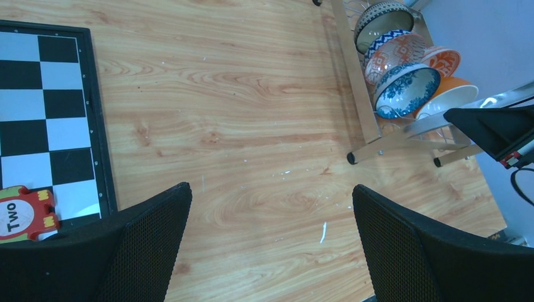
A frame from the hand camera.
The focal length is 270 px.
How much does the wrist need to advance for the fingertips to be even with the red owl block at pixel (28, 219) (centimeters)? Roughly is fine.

about 2 centimeters

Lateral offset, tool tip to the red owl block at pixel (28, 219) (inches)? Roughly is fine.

left: 8 inches

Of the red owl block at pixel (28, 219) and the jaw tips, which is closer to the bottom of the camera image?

the red owl block at pixel (28, 219)

